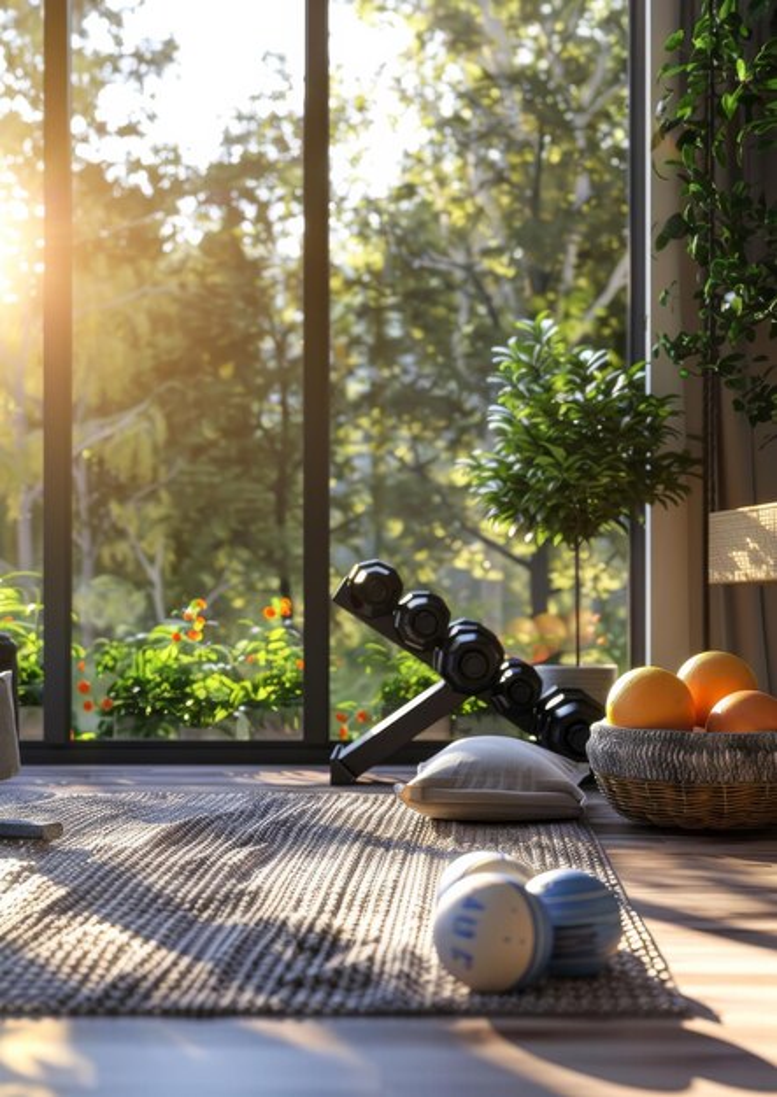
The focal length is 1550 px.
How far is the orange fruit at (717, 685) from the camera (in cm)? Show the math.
Opposite edges: (696, 719), (756, 679)
Real size ≈ 13.8 cm
Apparent size = √((756 - 696)² + (719 - 679)²) = 72 px
Distance from the camera = focal length × real size / apparent size = 1550 × 13.8 / 72 = 297.1 cm
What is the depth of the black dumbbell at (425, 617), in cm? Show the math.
Opposite edges: (422, 590), (422, 652)
Real size ≈ 14.4 cm
Apparent size = 652 - 590 = 62 px
Distance from the camera = focal length × real size / apparent size = 1550 × 14.4 / 62 = 360.0 cm
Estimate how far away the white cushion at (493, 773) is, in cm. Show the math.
Opposite edges: (398, 790), (583, 790)
Real size ≈ 35.6 cm
Apparent size = 583 - 398 = 185 px
Distance from the camera = focal length × real size / apparent size = 1550 × 35.6 / 185 = 298.3 cm
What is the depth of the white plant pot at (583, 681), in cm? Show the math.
Opposite edges: (535, 670), (617, 673)
Real size ≈ 21.0 cm
Apparent size = √((617 - 535)² + (673 - 670)²) = 82 px
Distance from the camera = focal length × real size / apparent size = 1550 × 21.0 / 82 = 397.0 cm
